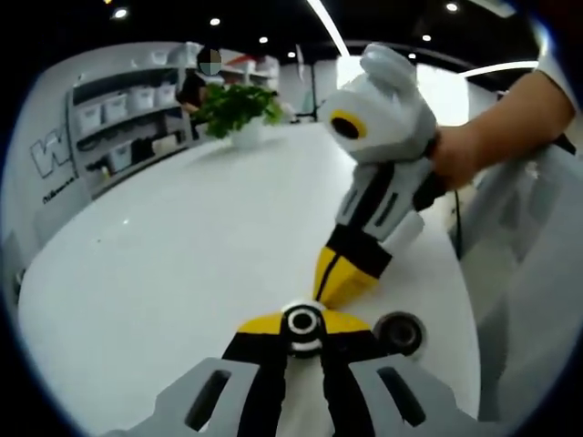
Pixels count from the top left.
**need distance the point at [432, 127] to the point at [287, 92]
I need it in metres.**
I'd say 5.362 m.

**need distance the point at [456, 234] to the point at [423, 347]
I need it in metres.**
I'd say 0.184 m.

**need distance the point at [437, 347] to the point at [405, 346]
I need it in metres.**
I'd say 0.044 m.

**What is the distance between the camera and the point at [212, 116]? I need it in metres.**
Roughly 0.601 m from the viewpoint.

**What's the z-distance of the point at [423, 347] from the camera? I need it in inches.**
Looks like 3.5 in.

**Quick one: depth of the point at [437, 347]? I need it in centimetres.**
9.9 cm, roughly.

